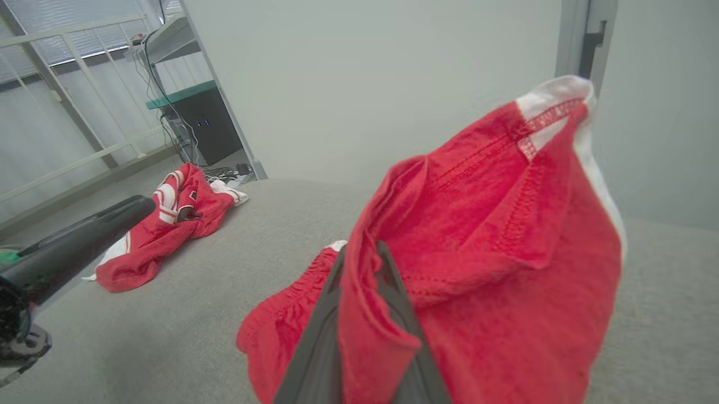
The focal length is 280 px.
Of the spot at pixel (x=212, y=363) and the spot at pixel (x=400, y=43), the spot at pixel (x=212, y=363) is lower.
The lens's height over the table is 18.1 cm.
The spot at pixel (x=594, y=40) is 8.7 cm above the table.
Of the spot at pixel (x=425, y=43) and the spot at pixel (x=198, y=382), the spot at pixel (x=198, y=382) is lower.
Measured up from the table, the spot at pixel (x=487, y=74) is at 5.6 cm.
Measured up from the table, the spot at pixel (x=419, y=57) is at 10.5 cm.
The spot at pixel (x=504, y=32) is 12.0 cm above the table.
